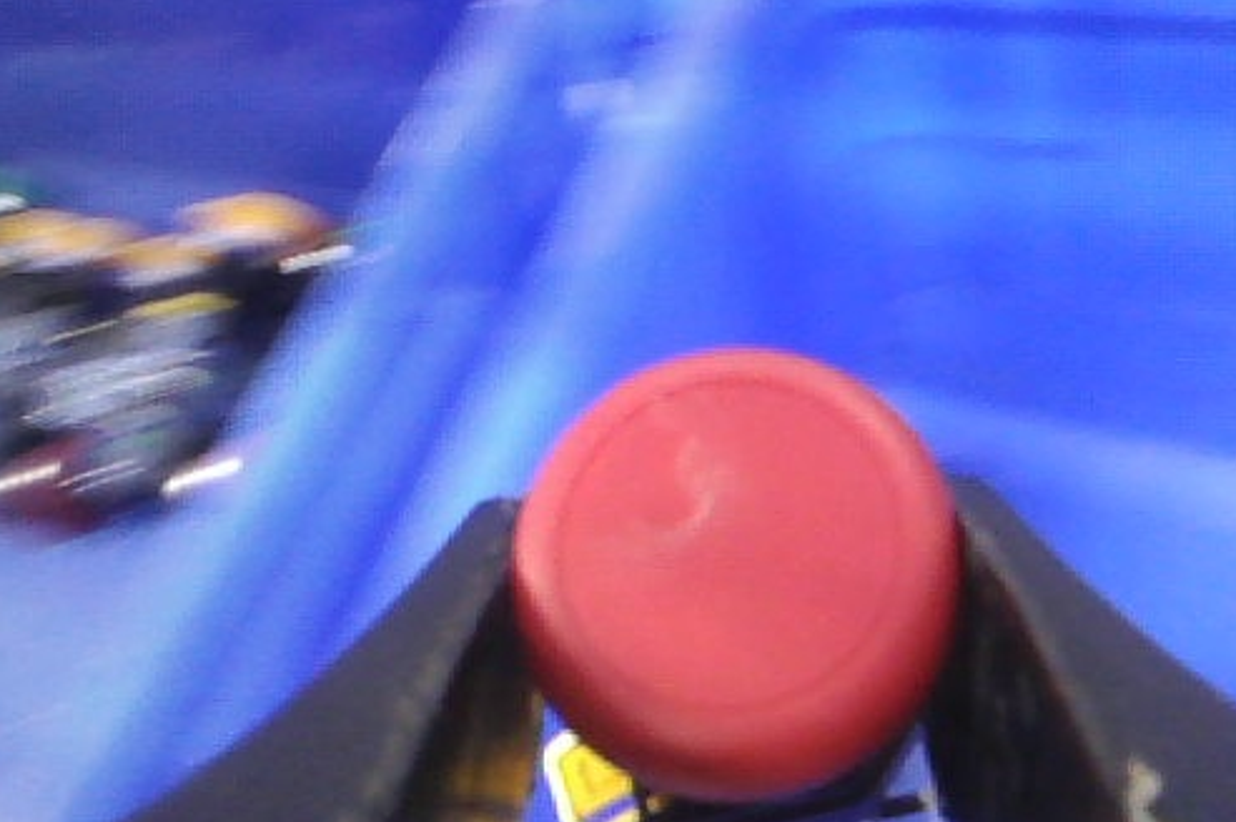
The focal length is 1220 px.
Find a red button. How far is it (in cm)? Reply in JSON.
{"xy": [740, 540], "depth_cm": 9.5}
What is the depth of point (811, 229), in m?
0.311
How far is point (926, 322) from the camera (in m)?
0.386
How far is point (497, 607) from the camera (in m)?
0.095
